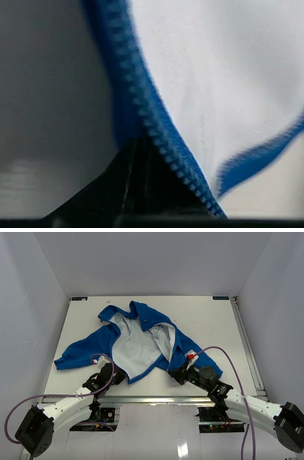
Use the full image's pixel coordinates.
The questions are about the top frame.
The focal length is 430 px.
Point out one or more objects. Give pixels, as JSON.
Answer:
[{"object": "blue zipper teeth", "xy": [131, 55]}]

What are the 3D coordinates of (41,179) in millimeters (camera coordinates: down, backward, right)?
(24, -158, -41)

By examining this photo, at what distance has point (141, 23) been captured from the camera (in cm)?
15.2

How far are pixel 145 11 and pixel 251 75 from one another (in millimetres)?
72

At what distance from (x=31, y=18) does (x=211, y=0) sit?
0.08 meters

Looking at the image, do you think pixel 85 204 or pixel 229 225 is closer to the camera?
pixel 229 225

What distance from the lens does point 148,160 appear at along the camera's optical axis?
0.392 feet

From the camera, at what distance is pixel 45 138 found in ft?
0.51

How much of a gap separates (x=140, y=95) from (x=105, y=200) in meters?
0.03

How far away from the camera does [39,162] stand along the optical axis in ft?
0.51

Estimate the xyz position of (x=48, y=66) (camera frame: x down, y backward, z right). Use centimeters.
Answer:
(-1.7, -14.8, -3.6)

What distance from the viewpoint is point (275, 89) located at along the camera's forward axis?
0.21 metres

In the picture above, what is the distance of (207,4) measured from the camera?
176mm

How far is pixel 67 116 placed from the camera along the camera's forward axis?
0.16 metres

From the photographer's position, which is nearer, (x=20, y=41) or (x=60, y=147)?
(x=20, y=41)

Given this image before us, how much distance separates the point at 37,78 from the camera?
0.480 ft

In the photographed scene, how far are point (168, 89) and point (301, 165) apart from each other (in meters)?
0.17
